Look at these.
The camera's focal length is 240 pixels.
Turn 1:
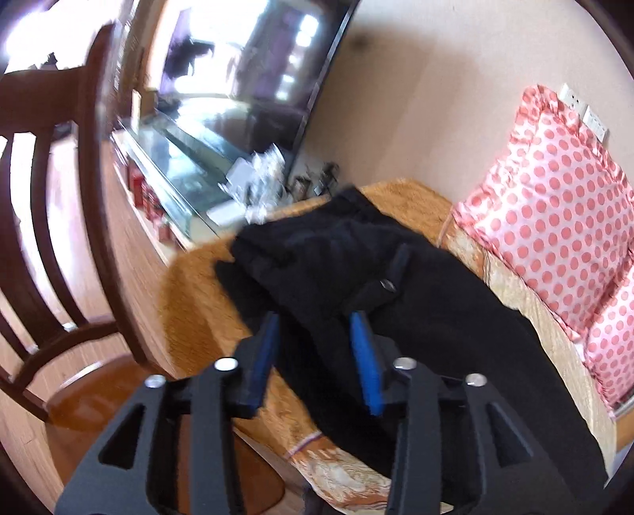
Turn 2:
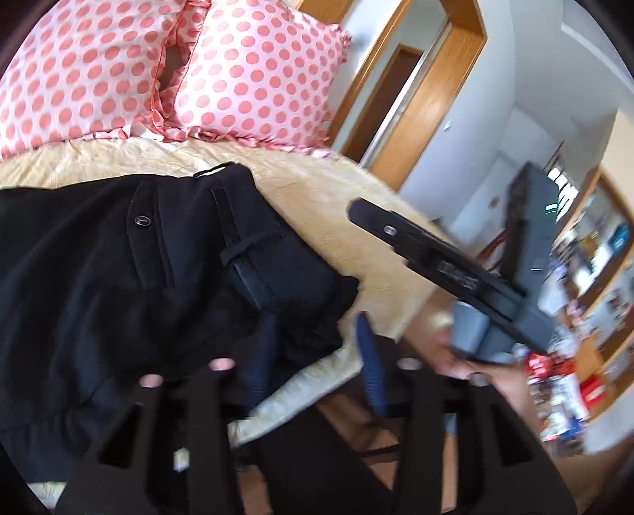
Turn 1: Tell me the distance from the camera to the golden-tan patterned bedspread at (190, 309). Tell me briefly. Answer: It's about 193 millimeters away.
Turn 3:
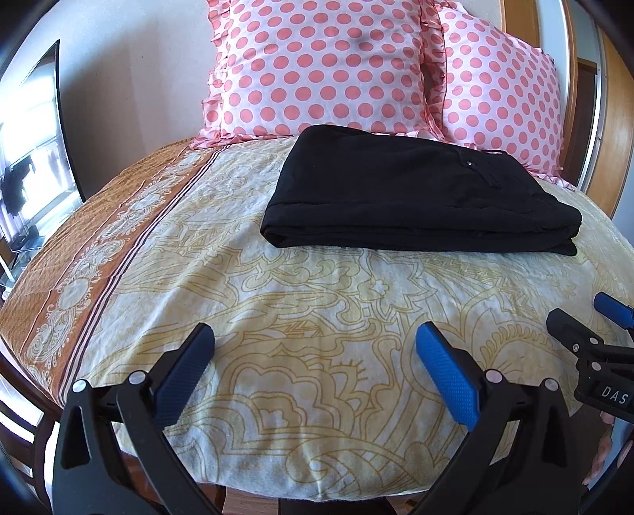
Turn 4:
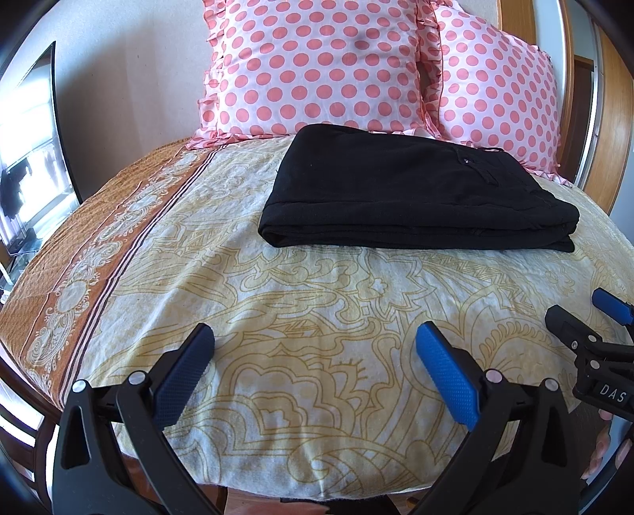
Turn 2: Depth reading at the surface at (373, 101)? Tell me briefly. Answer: Its depth is about 2387 millimeters.
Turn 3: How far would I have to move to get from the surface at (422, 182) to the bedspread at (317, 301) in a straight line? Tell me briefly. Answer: Roughly 157 millimeters.
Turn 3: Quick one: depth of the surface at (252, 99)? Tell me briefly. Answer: I'd estimate 364 millimeters.
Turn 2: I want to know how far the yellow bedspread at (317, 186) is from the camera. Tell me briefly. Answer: The yellow bedspread at (317, 186) sits about 427 millimeters away.
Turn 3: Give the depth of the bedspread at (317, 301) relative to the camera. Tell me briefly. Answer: The bedspread at (317, 301) sits about 132 millimeters away.
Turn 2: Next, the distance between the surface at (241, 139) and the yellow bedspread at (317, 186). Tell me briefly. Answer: About 210 millimeters apart.
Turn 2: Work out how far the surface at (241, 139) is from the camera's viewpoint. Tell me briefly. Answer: Roughly 465 millimeters from the viewpoint.
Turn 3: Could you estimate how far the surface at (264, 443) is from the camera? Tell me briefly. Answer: Roughly 76 millimeters.
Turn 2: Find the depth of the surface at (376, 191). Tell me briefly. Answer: Roughly 573 millimeters.
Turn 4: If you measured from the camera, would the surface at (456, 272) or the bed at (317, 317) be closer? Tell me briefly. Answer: The nearer one is the bed at (317, 317).
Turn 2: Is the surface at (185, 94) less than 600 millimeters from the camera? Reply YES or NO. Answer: YES.
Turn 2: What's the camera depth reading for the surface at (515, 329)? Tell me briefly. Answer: Looks like 99 millimeters.
